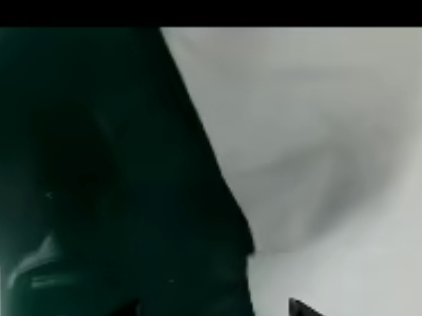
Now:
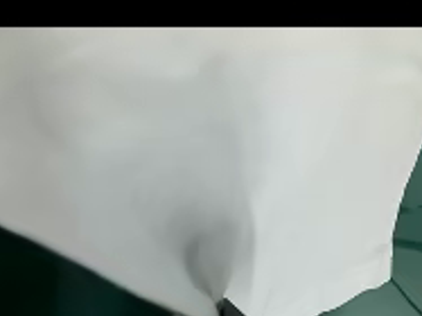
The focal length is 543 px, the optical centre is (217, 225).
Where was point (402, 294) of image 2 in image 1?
out of view
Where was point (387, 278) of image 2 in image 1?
out of view
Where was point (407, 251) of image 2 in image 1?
out of view
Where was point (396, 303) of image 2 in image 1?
out of view
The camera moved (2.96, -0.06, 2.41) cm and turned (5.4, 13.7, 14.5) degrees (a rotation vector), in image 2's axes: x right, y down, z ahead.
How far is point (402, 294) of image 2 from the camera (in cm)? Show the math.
In image 1: out of view, so can't triangulate
Estimated depth ≈ 35.1 cm
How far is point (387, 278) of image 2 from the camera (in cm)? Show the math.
In image 1: out of view, so can't triangulate
Estimated depth ≈ 32.9 cm
